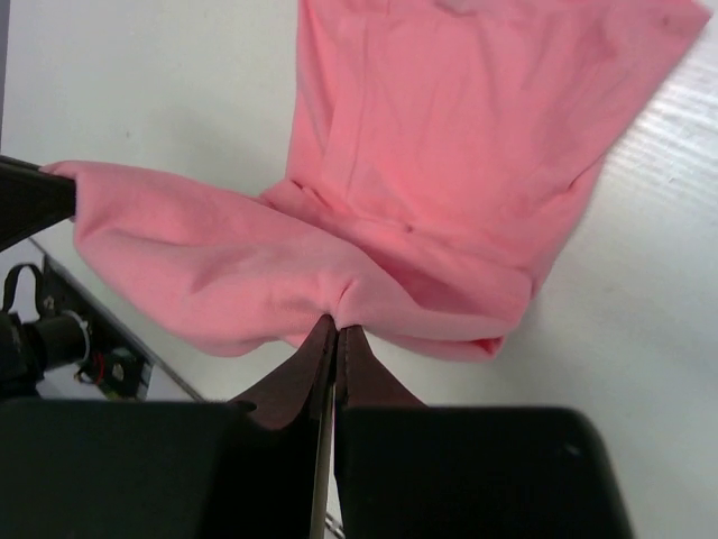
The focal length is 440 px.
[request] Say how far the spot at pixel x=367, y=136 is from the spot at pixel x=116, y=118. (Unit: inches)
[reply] about 11.9 inches
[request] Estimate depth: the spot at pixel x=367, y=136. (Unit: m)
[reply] about 0.318 metres
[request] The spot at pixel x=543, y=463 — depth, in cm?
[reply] about 3.1 centimetres
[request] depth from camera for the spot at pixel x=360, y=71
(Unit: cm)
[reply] about 31.2 centimetres
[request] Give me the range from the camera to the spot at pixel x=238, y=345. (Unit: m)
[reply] about 0.166 metres
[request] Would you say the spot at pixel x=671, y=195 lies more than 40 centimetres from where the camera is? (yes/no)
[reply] no
